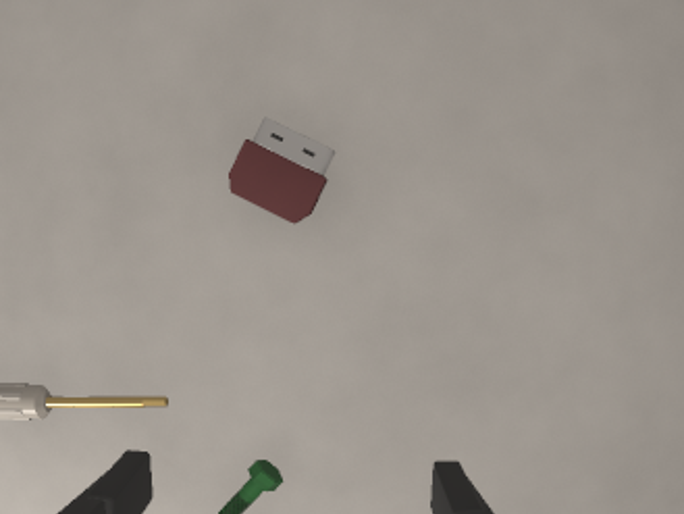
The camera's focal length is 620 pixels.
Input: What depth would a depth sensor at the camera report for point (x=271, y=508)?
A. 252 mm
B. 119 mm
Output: A
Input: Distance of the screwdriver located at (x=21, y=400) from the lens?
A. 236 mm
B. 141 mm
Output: A
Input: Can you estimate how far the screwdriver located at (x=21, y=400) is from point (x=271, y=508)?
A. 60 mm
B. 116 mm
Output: B
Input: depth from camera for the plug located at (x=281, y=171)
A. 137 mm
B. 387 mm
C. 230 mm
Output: C
